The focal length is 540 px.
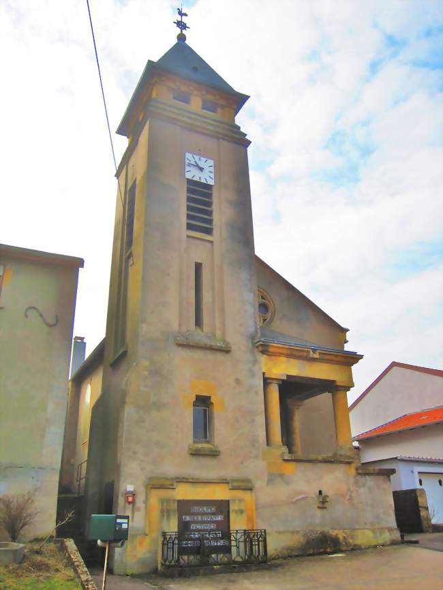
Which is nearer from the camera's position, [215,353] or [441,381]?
[215,353]

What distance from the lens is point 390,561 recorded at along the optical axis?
47.5 feet

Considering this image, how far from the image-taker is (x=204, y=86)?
75.7 feet

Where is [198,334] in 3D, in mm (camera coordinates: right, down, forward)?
(-773, 1328, 18406)

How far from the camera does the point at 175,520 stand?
598 inches

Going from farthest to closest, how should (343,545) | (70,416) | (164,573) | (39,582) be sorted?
(70,416)
(343,545)
(164,573)
(39,582)

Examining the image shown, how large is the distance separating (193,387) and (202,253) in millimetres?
5178

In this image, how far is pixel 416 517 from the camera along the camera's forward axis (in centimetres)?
2030

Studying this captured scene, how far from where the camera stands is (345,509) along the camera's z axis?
17.6 meters

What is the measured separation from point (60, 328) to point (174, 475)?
18.6 feet

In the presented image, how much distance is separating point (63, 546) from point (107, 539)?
472 centimetres

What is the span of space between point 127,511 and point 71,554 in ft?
8.06

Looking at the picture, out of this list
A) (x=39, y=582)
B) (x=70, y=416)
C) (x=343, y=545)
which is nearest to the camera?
(x=39, y=582)

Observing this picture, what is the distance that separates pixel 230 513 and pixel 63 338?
727cm

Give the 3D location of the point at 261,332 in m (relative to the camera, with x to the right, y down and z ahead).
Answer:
(1.51, 1.40, 20.53)

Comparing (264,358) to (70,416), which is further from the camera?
(70,416)

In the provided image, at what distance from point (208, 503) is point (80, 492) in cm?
863

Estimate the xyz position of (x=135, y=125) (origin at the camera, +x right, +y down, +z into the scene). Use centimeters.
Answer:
(-367, -726, 2330)

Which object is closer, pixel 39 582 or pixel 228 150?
pixel 39 582

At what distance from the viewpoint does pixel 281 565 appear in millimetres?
14898

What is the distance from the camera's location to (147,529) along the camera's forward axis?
584 inches

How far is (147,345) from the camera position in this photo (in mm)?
17172

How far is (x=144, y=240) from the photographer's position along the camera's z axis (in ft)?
61.8
